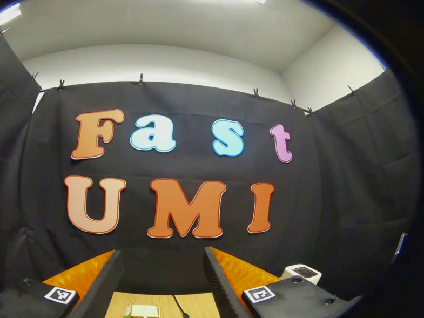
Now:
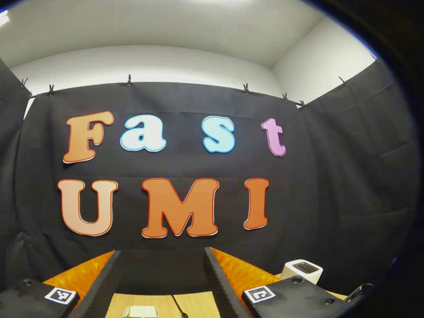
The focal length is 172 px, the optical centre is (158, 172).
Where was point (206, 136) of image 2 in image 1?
[215, 139]
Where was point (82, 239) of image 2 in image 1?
[86, 236]
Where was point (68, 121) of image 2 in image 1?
[78, 117]
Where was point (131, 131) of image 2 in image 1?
[141, 130]
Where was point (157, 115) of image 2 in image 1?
[168, 115]
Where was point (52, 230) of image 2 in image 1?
[56, 226]
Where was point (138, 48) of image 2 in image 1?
[149, 48]
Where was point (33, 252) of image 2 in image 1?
[34, 247]
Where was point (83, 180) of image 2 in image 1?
[91, 177]
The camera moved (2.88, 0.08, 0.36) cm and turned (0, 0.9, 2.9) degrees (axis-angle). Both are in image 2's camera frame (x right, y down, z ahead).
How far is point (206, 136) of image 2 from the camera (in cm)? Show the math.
Match in image 1: (215, 139)
Lens distortion: too large to triangulate
Estimated depth ≈ 85.5 cm
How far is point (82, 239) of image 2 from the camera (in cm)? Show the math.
Match in image 1: (86, 236)
Lens distortion: too large to triangulate
Estimated depth ≈ 73.1 cm
